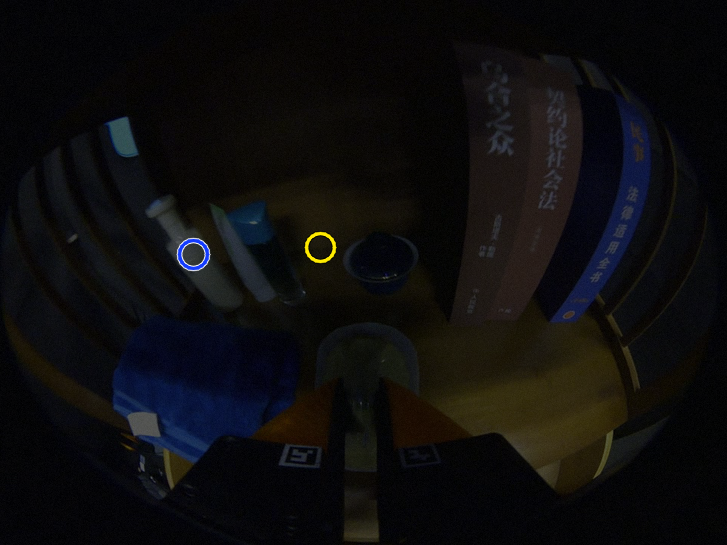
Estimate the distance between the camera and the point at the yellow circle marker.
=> approximately 342 mm
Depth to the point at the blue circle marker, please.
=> approximately 217 mm
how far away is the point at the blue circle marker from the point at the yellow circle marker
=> approximately 174 mm
